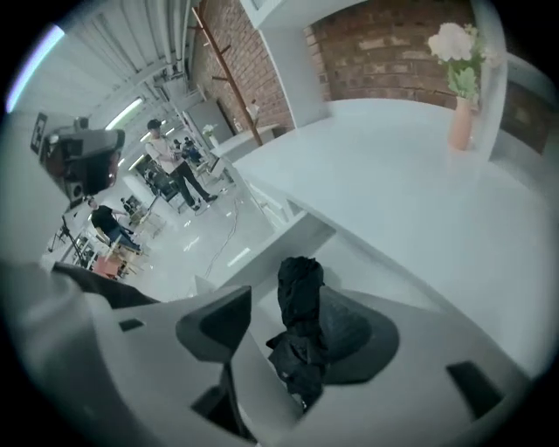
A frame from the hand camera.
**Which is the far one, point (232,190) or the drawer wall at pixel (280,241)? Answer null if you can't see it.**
point (232,190)

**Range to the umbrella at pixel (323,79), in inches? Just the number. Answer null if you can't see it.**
null

